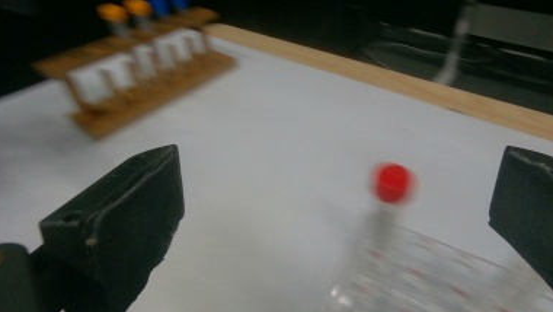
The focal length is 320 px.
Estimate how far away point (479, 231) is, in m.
0.283
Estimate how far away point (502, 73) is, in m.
1.728
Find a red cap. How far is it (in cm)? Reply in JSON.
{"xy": [393, 182], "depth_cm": 16.1}
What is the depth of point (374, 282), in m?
0.183
